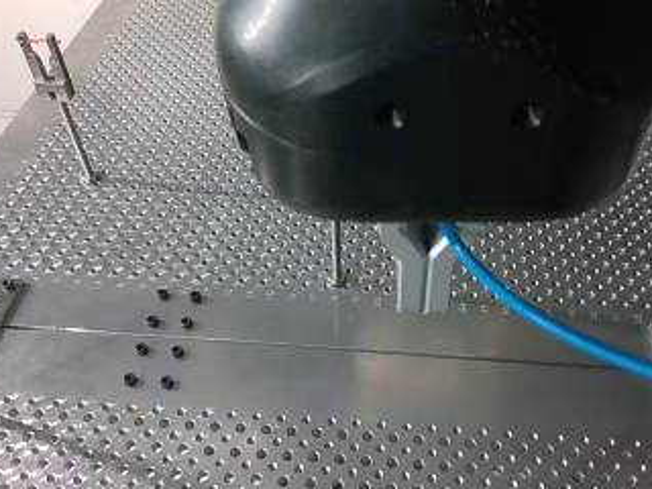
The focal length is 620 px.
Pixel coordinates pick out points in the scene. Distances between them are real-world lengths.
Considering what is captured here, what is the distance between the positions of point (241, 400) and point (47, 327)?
192 mm

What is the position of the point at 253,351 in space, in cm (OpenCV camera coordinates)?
(-6.3, 9.3, 54.2)

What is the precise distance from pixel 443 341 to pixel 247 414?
179 mm

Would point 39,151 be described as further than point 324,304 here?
Yes

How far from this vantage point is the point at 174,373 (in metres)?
0.53

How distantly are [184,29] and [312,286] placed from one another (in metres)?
0.52

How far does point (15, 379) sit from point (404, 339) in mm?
326

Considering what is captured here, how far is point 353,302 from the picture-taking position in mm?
576

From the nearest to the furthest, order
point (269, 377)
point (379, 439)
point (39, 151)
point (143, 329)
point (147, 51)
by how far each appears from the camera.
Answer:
point (379, 439) < point (269, 377) < point (143, 329) < point (39, 151) < point (147, 51)

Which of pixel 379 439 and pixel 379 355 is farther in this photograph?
pixel 379 355

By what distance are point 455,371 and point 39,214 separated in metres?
0.45

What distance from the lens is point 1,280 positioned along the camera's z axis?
0.60m

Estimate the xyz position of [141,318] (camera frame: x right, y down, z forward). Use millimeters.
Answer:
(-165, 67, 570)

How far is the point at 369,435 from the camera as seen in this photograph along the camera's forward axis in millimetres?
484

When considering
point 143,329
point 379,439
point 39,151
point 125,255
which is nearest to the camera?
point 379,439

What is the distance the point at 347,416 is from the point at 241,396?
0.292 ft

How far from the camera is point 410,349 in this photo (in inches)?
21.17

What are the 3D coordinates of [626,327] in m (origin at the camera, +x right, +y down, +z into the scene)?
(0.274, 0.075, 0.544)

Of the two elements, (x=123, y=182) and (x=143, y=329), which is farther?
(x=123, y=182)

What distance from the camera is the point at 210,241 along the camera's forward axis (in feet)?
2.08

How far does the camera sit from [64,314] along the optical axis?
0.58 meters

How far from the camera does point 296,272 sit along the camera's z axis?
1.977ft

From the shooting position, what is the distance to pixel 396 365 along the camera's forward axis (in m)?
0.53
